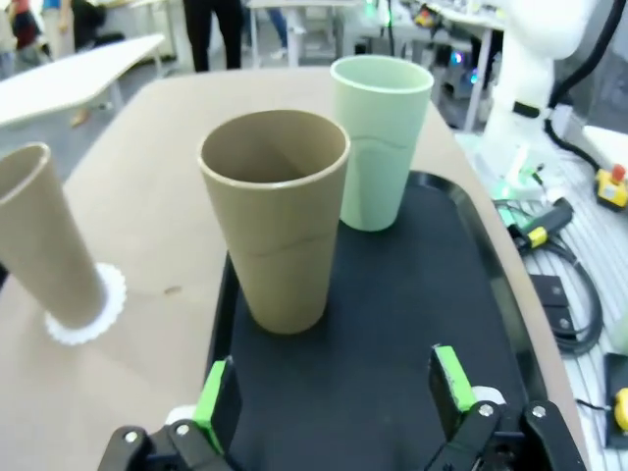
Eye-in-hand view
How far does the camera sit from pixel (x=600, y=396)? The camera sees pixel (x=600, y=396) at a depth of 34.7cm.
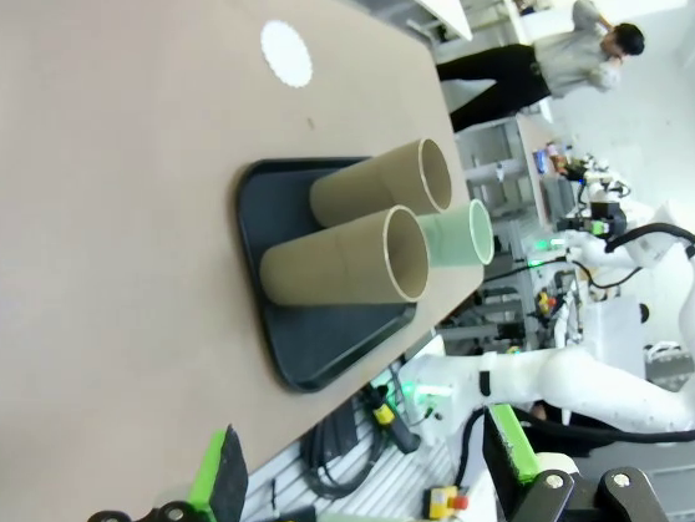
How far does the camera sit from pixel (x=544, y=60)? The camera sees pixel (x=544, y=60) at a depth of 216.8cm.
